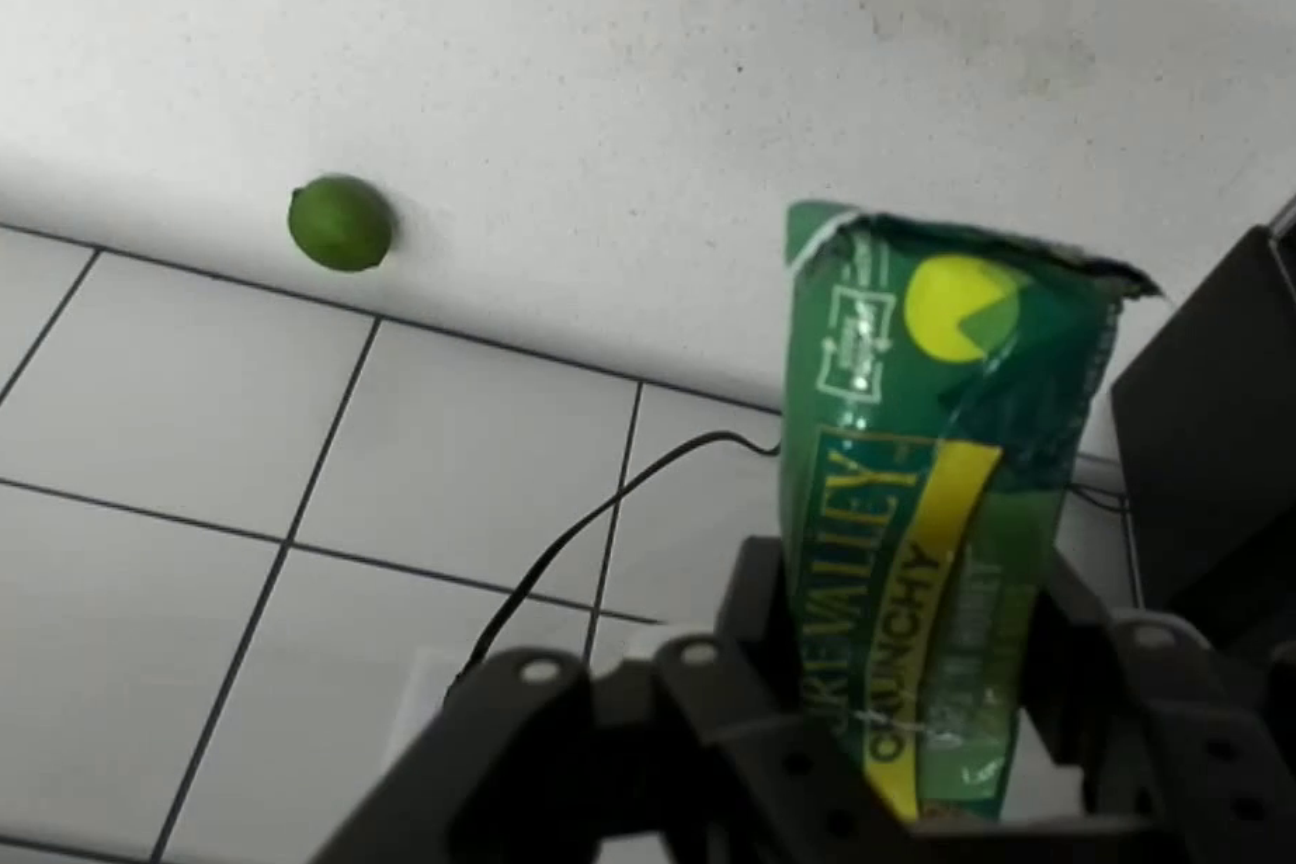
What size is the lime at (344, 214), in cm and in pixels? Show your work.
True size ~ 6.1 cm
Endpoints: (331, 268), (354, 175)
Size in the image = sqrt((354 - 331)**2 + (268 - 175)**2) = 96 px
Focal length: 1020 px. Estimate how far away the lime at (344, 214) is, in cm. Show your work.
Distance from the camera = focal length * true size / size in the image = 1020 * 6.1 / 96 = 64.8 cm
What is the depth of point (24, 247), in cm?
73.3
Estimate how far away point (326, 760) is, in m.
0.589
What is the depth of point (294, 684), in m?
0.609
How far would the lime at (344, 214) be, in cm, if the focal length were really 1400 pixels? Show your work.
Distance from the camera = focal length * true size / size in the image = 1400 * 6.1 / 96 = 89.0 cm
